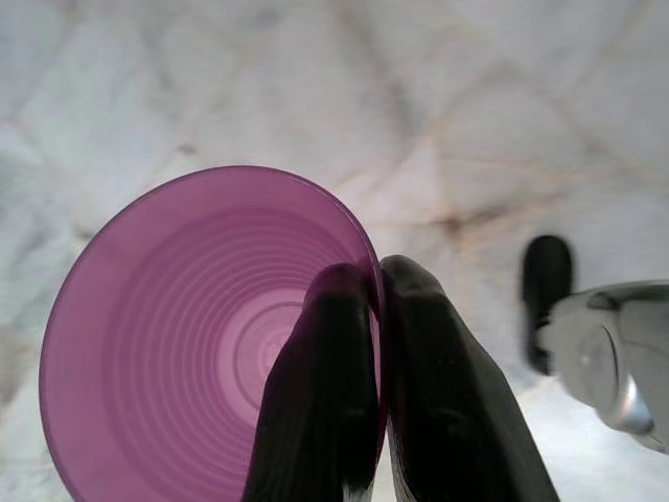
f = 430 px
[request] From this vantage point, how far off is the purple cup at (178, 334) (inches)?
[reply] 5.4 in
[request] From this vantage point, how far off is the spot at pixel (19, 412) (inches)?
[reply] 34.6 in
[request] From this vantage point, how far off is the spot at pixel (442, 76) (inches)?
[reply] 25.2 in
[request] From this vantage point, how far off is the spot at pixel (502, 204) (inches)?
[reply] 24.5 in
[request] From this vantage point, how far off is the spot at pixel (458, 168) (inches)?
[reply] 25.0 in
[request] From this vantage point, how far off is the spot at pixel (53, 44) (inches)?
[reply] 32.9 in
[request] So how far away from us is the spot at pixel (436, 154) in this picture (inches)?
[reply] 25.2 in
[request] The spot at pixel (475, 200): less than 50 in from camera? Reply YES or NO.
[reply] YES
